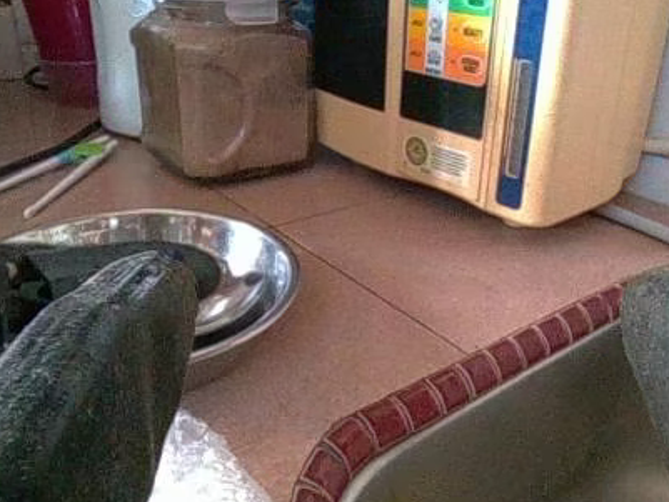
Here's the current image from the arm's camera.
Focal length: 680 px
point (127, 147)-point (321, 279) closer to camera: Point (321, 279)
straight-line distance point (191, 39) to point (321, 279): 201 mm
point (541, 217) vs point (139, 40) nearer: Point (541, 217)
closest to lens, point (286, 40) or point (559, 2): Point (559, 2)
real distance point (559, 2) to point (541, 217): 123 mm
